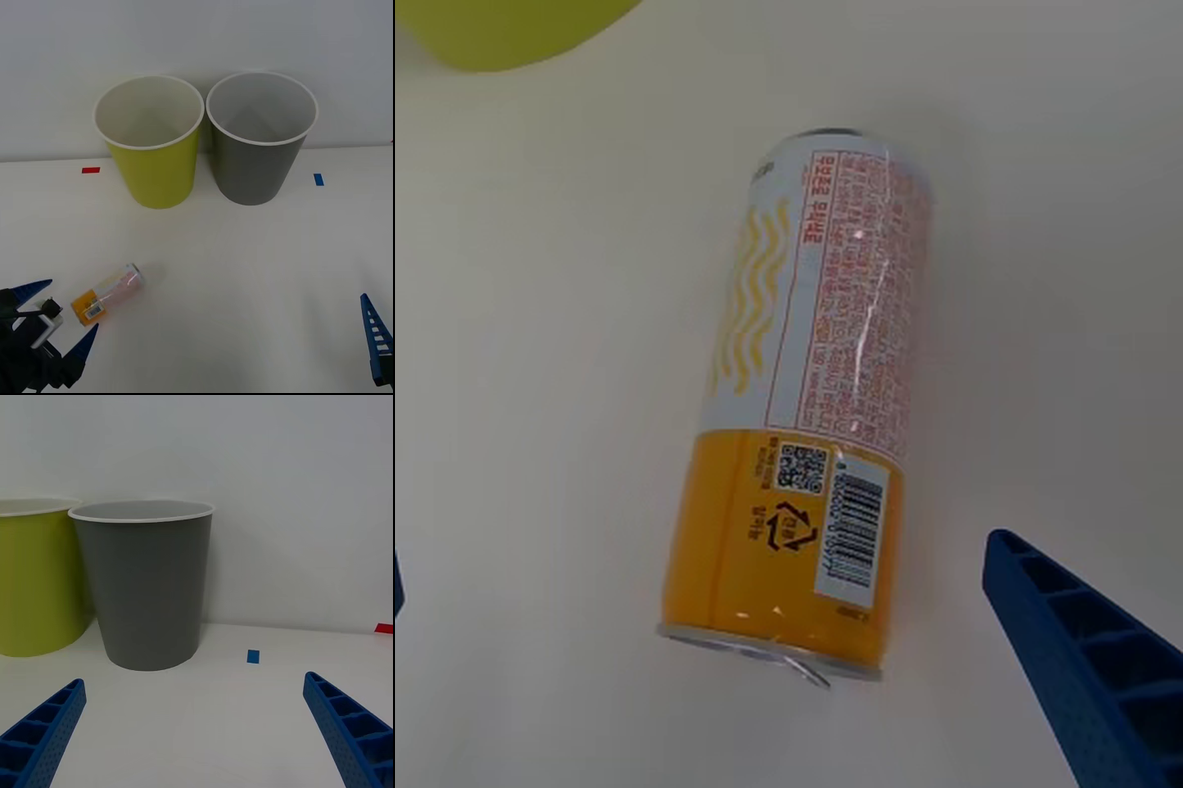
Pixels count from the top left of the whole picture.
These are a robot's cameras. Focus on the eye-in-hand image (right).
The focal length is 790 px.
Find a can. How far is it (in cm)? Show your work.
Position in the image: (810, 413)
Edge pixels: (708, 386), (905, 418)
Size in the image = sqrt((905 - 708)**2 + (418 - 386)**2) = 200 px
Real size ~ 4.8 cm
Depth = focal length * real size / size in the image = 790 * 4.8 / 200 = 19.0 cm
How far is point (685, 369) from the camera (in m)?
0.253
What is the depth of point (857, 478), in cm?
17.5
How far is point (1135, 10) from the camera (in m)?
0.249
